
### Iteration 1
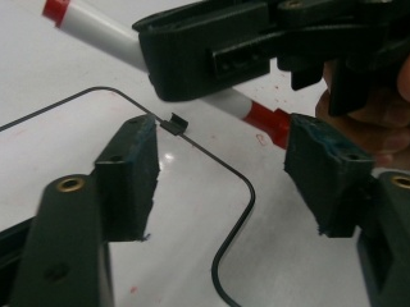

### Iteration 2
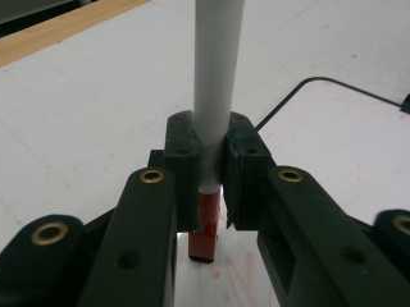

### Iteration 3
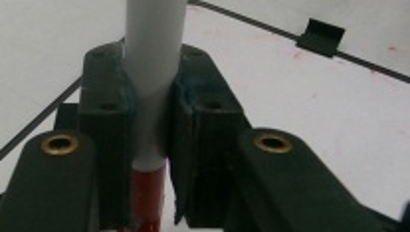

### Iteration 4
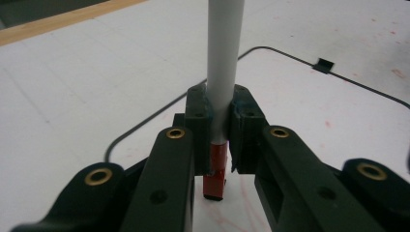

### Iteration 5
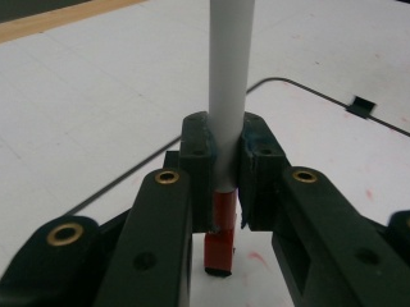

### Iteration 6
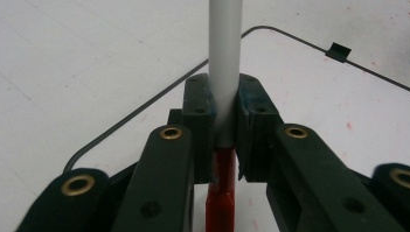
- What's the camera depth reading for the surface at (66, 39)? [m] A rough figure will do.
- 0.20 meters
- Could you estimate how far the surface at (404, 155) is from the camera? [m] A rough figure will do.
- 0.15 meters
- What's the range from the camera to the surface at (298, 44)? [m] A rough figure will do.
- 0.22 meters
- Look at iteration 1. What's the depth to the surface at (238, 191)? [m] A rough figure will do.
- 0.20 meters
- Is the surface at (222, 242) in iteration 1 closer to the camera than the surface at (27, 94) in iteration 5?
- Yes
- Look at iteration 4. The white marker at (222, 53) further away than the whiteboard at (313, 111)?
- No
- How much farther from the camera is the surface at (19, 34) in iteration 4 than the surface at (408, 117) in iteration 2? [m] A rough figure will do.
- 0.10 meters
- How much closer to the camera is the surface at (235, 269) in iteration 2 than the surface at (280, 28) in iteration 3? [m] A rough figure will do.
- 0.08 meters
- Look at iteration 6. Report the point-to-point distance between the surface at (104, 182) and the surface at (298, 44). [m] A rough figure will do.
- 0.20 meters
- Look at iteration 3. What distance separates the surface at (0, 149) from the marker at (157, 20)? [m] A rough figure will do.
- 0.09 meters
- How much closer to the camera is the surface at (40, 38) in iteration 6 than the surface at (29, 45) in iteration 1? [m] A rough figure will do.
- 0.06 meters
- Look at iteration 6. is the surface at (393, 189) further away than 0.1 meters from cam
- No
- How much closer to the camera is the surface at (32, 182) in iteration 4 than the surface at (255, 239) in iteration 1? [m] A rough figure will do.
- 0.05 meters
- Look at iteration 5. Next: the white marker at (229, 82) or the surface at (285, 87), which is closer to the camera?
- The white marker at (229, 82)
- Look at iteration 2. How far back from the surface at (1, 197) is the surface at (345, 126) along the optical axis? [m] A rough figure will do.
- 0.04 meters
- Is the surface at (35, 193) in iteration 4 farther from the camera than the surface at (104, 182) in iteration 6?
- Yes
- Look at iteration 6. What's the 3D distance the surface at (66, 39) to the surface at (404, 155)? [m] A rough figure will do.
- 0.25 meters
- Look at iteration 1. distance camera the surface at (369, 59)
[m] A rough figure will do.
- 0.08 meters
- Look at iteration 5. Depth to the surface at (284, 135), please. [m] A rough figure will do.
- 0.18 meters
